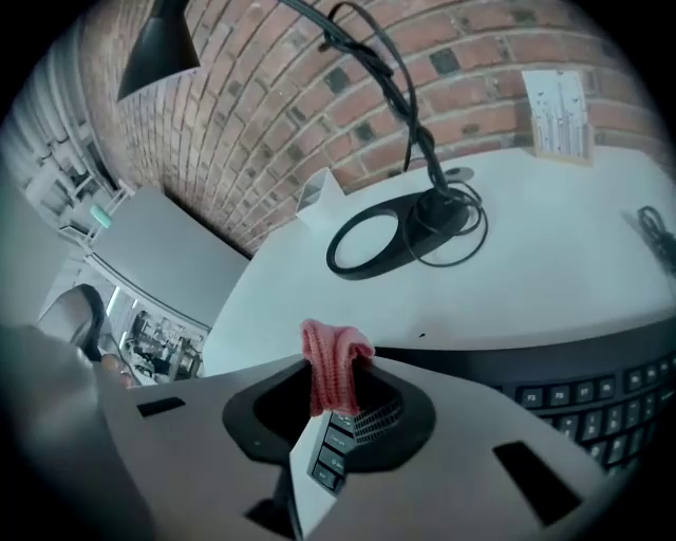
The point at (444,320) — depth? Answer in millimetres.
118
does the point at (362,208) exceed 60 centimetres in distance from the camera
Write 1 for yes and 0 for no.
0
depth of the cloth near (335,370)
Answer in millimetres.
92
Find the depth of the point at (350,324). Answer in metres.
0.176
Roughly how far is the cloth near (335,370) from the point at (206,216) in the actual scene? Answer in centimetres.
111.6
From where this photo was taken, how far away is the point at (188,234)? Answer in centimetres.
68.5
